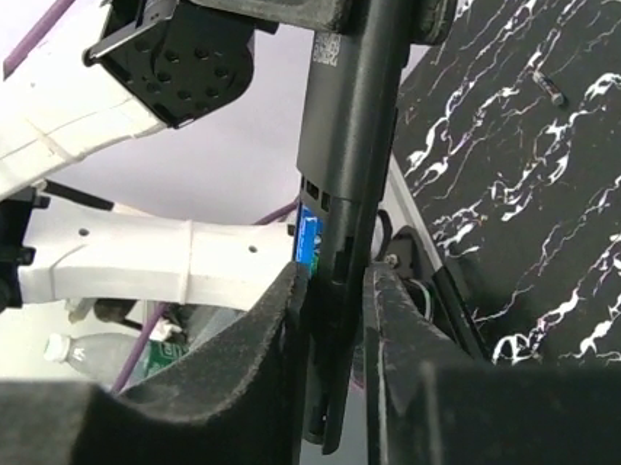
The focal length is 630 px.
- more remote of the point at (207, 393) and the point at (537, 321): point at (537, 321)
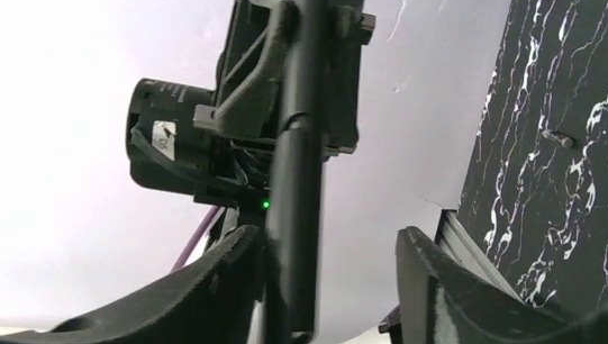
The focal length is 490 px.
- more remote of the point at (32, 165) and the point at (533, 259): point at (32, 165)
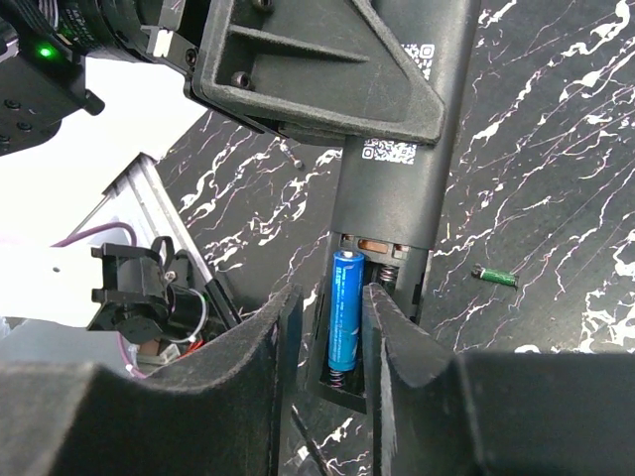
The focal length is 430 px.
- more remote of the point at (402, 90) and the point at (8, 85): point at (8, 85)
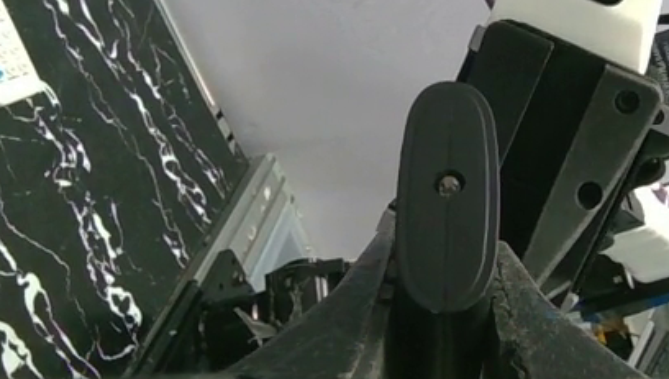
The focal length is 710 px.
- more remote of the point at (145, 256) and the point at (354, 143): point at (354, 143)
